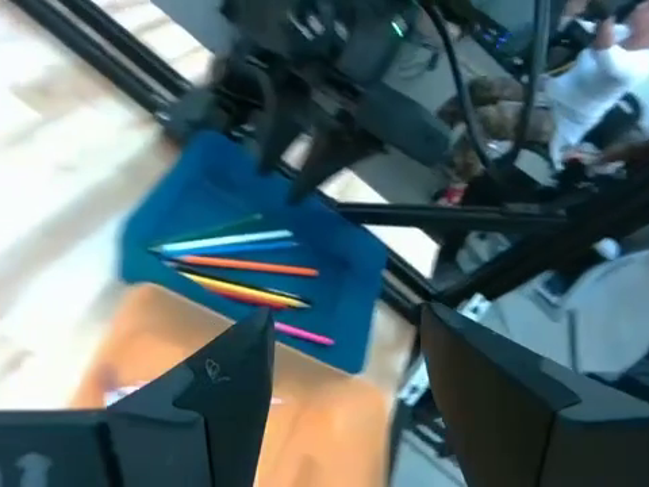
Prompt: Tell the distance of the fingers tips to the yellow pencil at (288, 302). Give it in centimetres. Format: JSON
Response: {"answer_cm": 38}

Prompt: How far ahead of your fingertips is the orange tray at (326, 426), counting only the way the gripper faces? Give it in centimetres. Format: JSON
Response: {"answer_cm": 25}

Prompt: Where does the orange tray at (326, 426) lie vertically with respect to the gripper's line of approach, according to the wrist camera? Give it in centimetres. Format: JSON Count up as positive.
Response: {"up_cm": -26}

